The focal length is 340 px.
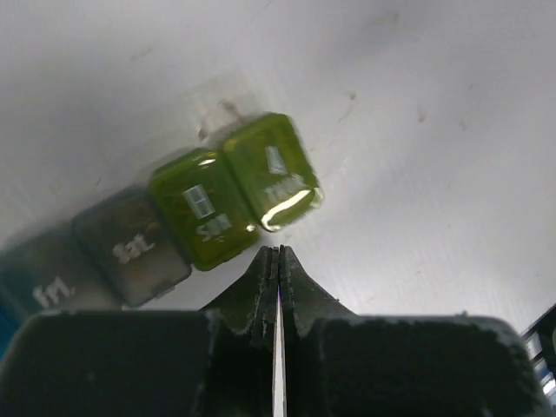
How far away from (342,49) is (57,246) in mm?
140

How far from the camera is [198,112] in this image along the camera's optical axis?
13.8cm

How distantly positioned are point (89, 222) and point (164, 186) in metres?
0.028

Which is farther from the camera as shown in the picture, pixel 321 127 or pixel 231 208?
pixel 321 127

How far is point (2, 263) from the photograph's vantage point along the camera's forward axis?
0.111m

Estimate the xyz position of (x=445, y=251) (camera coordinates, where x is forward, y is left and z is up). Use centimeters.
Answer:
(20.2, -10.0, -2.4)

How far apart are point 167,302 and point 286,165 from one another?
8.1 cm

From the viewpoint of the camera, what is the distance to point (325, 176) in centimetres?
16.4

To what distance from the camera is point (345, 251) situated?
0.177 m

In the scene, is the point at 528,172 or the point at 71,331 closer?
the point at 71,331

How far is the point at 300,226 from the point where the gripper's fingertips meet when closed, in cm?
2.2

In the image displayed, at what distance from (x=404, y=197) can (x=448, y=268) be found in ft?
0.198

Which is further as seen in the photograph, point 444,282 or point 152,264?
point 444,282

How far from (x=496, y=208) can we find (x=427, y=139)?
2.88 inches

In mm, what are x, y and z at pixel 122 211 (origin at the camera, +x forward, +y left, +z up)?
(116, 53, 0)

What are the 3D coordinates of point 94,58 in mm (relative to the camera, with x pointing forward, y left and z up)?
(122, 66, 55)

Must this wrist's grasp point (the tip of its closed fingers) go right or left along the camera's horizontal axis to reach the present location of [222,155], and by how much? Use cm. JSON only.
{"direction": "left", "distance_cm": 2.0}

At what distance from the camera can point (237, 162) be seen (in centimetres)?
12.3

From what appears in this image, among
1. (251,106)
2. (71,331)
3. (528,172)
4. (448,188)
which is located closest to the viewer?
(71,331)

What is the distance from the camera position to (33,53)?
11.5 centimetres

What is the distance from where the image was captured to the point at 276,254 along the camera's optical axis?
129mm

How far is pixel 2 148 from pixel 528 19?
258 millimetres

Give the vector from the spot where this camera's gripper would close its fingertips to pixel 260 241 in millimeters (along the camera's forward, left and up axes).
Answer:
(10, 9, 4)

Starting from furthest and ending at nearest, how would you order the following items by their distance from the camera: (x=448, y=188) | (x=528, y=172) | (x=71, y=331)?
(x=528, y=172)
(x=448, y=188)
(x=71, y=331)

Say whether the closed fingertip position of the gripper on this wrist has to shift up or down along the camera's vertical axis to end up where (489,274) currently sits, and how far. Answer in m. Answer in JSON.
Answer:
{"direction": "down", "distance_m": 0.023}

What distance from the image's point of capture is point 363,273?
184 mm

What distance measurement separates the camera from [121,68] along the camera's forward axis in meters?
0.125
